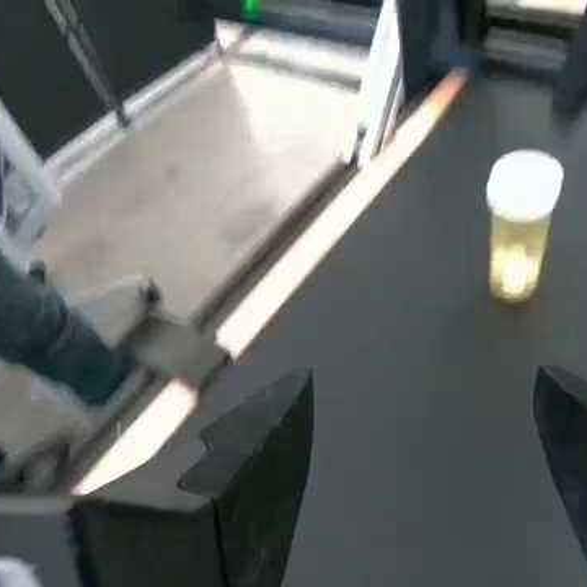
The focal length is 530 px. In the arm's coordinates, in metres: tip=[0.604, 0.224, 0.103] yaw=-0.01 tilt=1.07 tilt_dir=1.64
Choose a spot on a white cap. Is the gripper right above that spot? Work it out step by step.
White cap: pixel (524, 186)
Going straight down, the gripper lands at: (442, 535)
Gap right in the picture ~ 0.043 m
Gap up in the picture ~ 0.105 m
Picture right, in the arm's axes = (cos(yaw), sin(yaw)) = (cos(-0.01), sin(-0.01)) = (1.000, -0.010)
Picture up, in the arm's axes = (-sin(yaw), cos(yaw)) = (0.010, 1.000)
Move = gap right * picture right + gap up * picture up = 0.043 * (1.000, -0.010) + 0.105 * (0.010, 1.000) = (0.044, 0.105) m
Goal = tip + move = (0.604, 0.224) + (0.044, 0.105) = (0.648, 0.329) m
Length of the move = sqrt(0.044**2 + 0.105**2) = 0.114 m
Lined up (within 0.02 m)? 0.114 >= 0.02, so no
